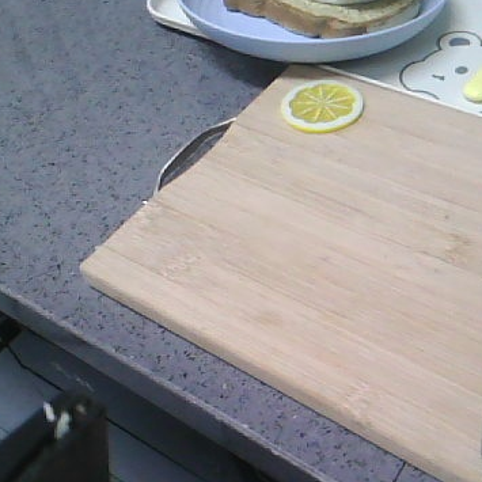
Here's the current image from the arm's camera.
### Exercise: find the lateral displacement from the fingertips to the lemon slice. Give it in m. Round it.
right: 0.02 metres

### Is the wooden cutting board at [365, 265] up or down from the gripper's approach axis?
down

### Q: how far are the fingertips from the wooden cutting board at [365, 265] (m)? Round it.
0.27 metres

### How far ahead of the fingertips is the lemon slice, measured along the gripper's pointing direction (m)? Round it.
0.38 metres

